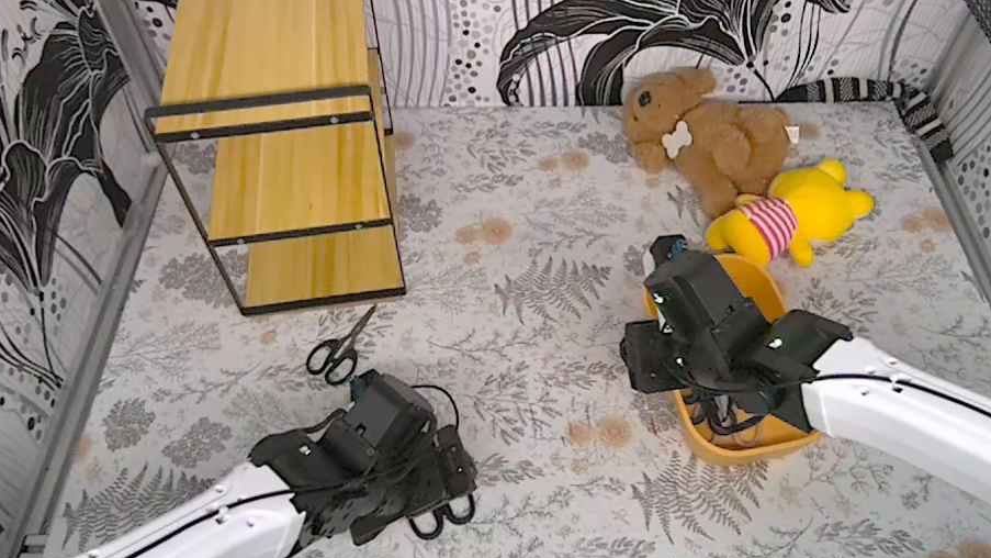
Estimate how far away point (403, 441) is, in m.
0.692
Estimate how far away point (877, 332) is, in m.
0.994
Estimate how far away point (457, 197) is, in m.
1.132
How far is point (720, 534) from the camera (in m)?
0.844
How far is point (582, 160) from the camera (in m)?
1.181
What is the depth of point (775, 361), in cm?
60.1
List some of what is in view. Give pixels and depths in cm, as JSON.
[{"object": "striped plush tail", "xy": [921, 115], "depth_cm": 123.3}, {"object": "wooden two-tier shelf", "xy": [282, 156], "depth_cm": 94.9}, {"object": "brown teddy bear", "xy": [727, 154], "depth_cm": 103.4}]
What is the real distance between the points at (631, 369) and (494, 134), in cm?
51.8
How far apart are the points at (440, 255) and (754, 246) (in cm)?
40.3
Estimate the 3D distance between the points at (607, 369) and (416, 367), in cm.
23.0
